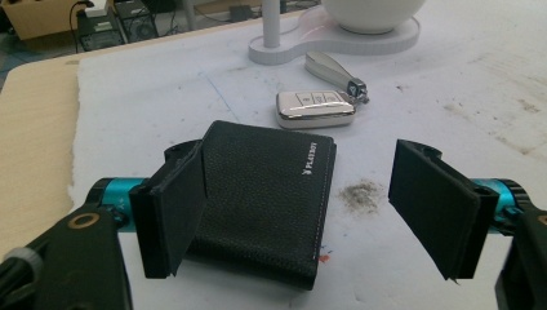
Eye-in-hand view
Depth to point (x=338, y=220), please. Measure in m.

0.179 m

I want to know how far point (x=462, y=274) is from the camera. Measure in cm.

7.3 cm

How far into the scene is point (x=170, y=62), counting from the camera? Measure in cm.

34.4 cm

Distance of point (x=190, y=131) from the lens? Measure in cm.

24.7 cm

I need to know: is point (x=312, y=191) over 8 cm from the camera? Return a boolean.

true

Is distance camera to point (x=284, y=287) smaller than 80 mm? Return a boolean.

false

